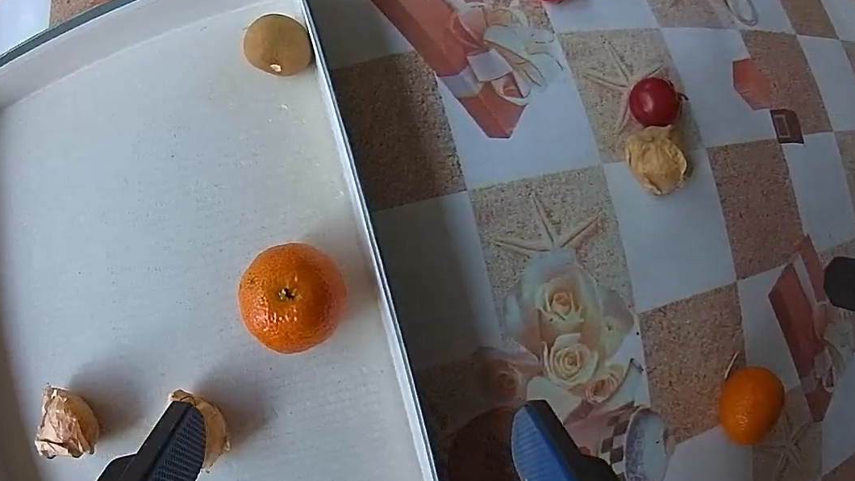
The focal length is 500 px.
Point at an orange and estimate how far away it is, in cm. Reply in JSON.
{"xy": [290, 288], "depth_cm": 15.6}
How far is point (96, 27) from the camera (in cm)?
17.2
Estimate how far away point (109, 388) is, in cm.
18.4
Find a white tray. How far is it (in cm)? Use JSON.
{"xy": [102, 182], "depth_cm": 19.0}
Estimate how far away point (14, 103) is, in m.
0.19
